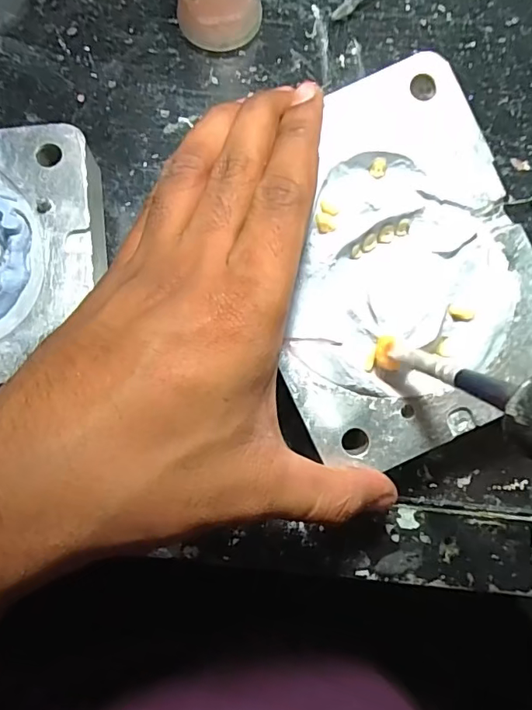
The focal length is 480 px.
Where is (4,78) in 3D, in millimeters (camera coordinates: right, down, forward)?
(-134, -141, 246)

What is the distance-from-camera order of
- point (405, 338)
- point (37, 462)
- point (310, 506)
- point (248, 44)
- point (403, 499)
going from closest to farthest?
point (37, 462)
point (310, 506)
point (405, 338)
point (403, 499)
point (248, 44)

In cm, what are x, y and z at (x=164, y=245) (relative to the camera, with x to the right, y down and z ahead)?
(-3.3, -3.6, 15.8)

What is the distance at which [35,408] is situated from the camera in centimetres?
13.0

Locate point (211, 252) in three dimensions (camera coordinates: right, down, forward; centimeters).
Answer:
(-1.7, -3.2, 15.2)

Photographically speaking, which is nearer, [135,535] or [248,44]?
[135,535]

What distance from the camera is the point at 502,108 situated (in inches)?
9.96

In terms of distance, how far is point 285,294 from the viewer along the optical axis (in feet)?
0.49

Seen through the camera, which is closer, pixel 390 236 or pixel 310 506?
pixel 310 506

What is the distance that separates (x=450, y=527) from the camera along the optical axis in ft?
0.69

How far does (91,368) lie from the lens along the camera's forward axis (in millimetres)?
134

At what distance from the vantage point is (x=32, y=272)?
0.629 feet

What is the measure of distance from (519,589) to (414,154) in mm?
185

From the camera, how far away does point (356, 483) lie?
0.553 ft

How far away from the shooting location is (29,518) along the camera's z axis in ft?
0.40

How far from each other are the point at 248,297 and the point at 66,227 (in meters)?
0.10

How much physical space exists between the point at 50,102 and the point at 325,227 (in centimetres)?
16.5

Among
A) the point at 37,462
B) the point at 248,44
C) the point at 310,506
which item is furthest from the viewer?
the point at 248,44

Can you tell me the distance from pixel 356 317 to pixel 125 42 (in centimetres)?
19.7

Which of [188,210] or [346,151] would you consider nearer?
[188,210]

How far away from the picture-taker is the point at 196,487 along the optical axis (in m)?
0.14

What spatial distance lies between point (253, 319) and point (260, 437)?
0.04 metres

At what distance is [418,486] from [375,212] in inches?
4.66
